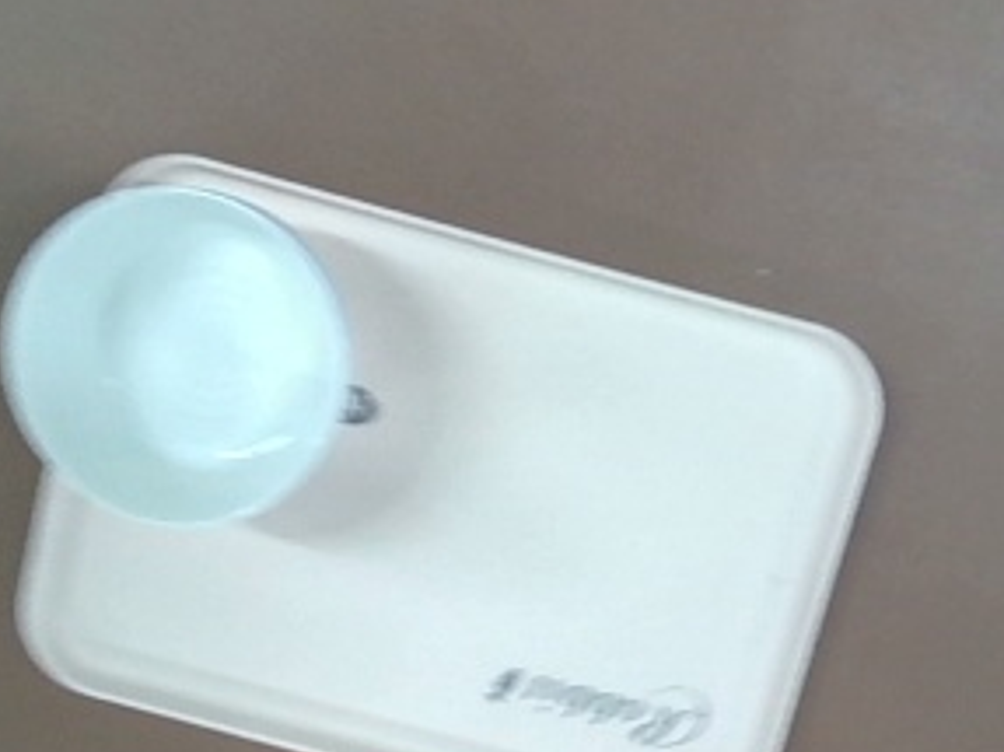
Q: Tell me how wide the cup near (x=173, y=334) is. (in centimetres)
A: 12.0
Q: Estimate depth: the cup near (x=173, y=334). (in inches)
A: 19.8
